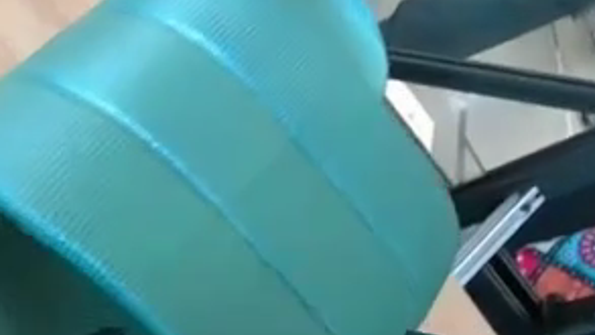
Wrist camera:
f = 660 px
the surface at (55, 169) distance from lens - 9.5 cm
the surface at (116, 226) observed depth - 9.6 cm
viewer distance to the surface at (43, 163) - 9.5 cm
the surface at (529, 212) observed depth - 65.6 cm
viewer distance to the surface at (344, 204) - 12.7 cm
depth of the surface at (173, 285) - 9.9 cm
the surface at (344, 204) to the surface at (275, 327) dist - 2.9 cm
